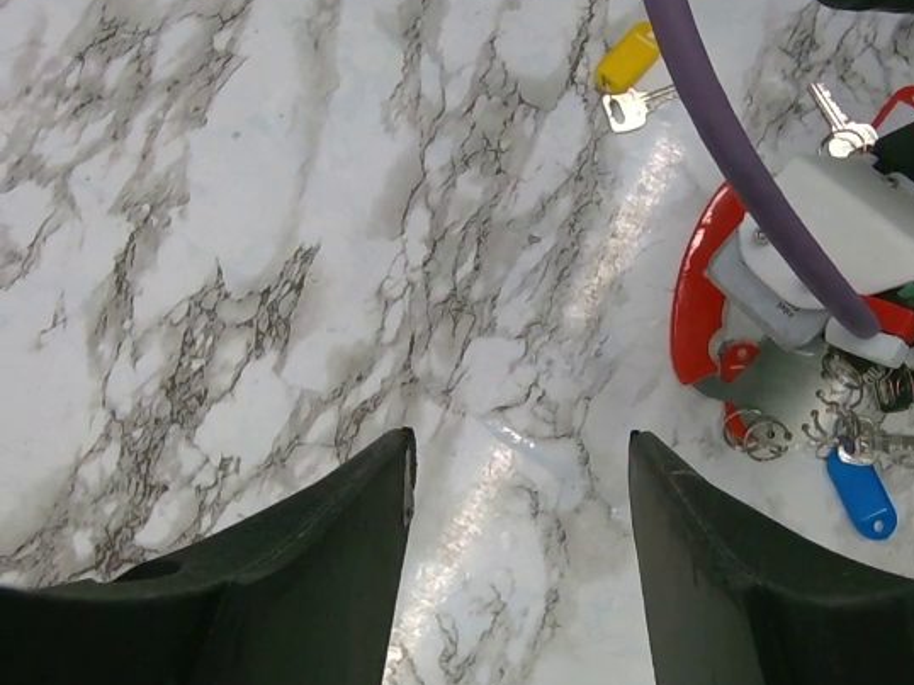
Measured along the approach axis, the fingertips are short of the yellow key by 279 millimeters.
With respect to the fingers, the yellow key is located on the right.
